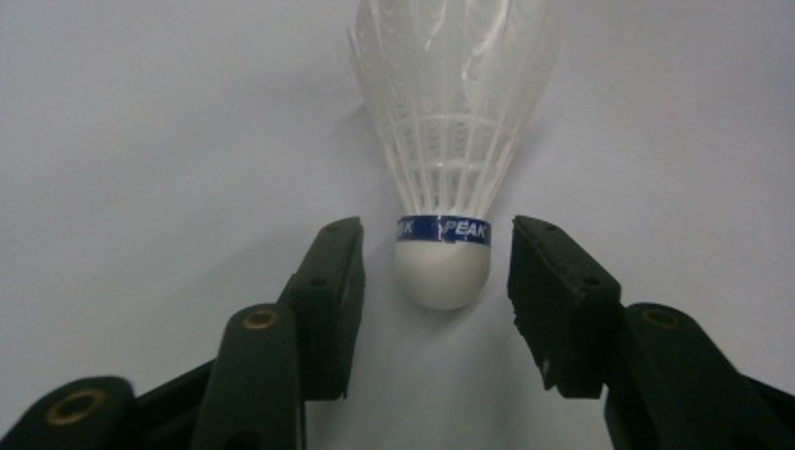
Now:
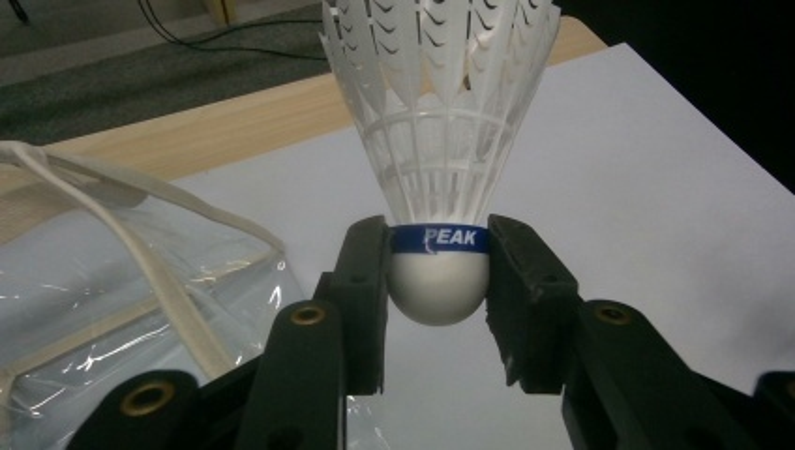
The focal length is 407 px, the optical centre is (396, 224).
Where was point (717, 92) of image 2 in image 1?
out of view
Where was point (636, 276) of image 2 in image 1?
[677, 161]
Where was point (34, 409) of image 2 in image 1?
out of view
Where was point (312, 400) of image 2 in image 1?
on the gripper
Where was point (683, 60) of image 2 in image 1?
out of view
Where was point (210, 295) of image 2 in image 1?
out of view
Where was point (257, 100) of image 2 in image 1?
out of view
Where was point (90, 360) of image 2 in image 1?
out of view
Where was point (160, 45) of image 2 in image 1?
out of view
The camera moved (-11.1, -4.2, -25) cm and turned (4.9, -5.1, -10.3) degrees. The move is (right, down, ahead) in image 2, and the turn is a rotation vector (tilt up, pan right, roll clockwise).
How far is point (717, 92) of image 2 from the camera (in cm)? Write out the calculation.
Same point in image 1: out of view, so can't triangulate
Estimated depth ≈ 73.5 cm
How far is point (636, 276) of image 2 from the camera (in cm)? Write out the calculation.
Same point in image 1: (677, 161)
Lens distortion: small
Without the rotation = (677, 161) rotated by (-4.9, 5.1, 10.3) degrees = (737, 251)
Parallax in x = 737 - 636 = 101 px
Pixels from centre = 737 - 396 = 341 px
Depth = (focal length * move right - pixels from centre * move ahead) / parallax = (407 * (-11.1) - 341 * (-25)) / 101 = (-4517.7 - (-8525)) / 101 = 4007.3 / 101 = 39.7 cm
